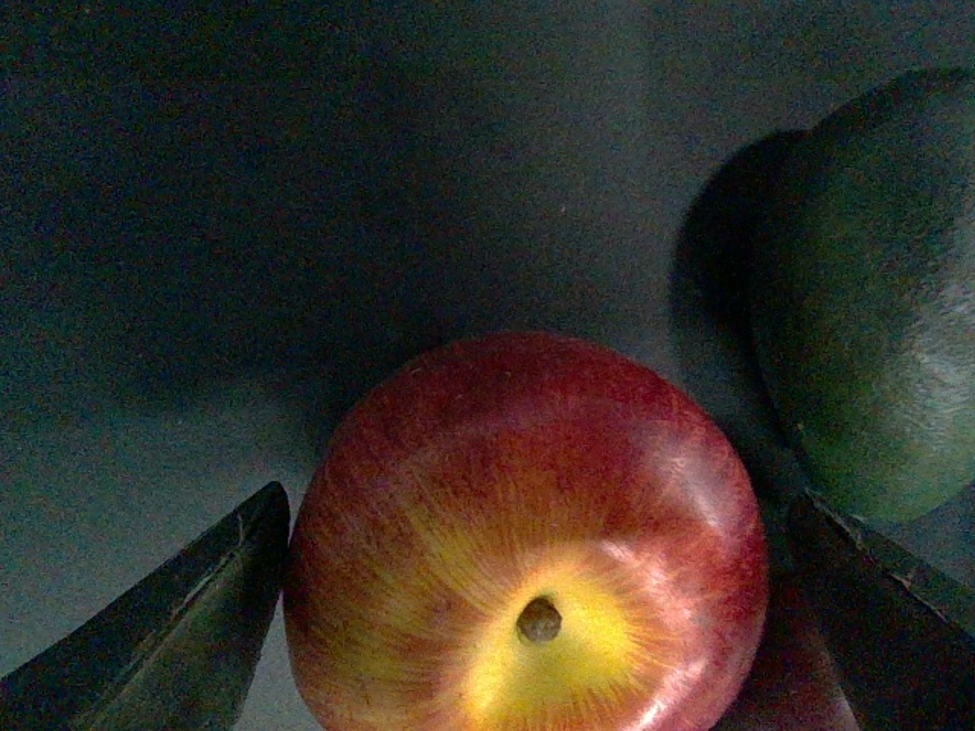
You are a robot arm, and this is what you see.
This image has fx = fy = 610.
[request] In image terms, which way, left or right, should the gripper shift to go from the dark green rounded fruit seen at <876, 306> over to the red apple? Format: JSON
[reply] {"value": "left"}
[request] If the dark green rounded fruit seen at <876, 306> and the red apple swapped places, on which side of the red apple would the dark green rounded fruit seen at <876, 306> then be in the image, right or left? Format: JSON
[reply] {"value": "left"}
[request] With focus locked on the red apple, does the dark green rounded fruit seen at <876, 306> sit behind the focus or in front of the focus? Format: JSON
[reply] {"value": "behind the focus"}
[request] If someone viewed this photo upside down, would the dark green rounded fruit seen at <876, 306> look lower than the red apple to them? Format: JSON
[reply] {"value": "yes"}
